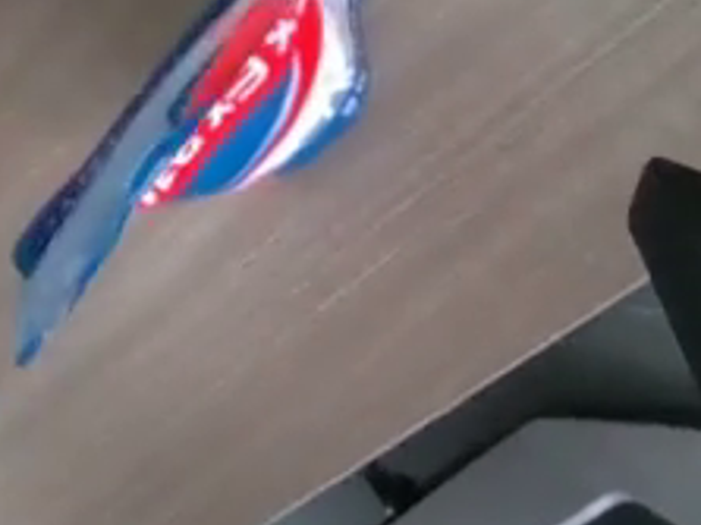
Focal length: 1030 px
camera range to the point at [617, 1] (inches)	15.7
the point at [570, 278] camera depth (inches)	16.5
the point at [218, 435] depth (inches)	18.8
